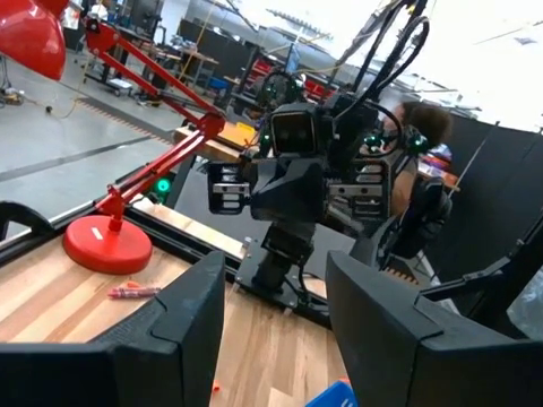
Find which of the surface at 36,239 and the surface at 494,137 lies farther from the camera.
the surface at 494,137
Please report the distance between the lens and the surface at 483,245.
3.43m
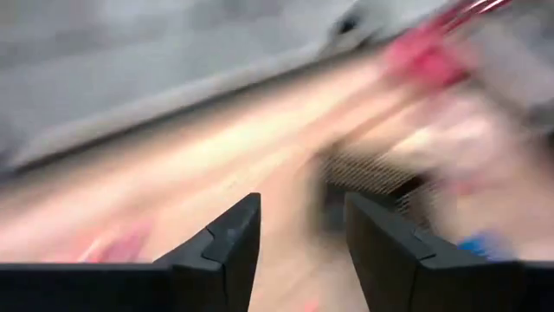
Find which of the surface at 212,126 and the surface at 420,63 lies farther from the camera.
the surface at 420,63
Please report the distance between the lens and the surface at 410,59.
0.54m
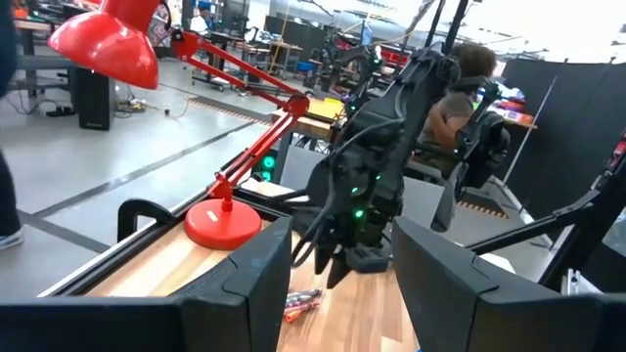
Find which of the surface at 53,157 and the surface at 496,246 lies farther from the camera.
the surface at 53,157
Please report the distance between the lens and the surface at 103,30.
0.37m
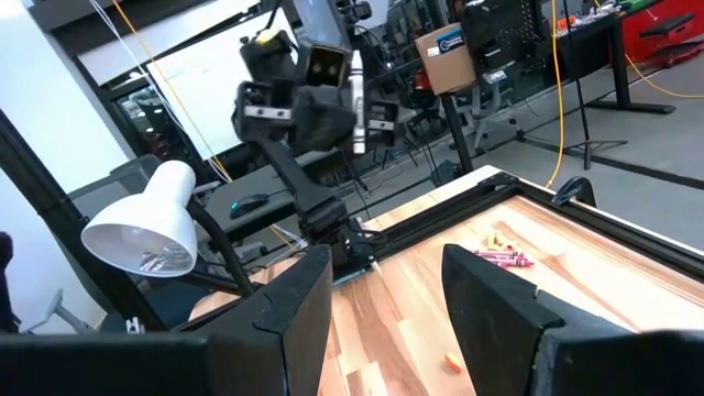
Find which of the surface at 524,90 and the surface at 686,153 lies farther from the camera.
the surface at 524,90
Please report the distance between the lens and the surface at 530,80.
3.58m
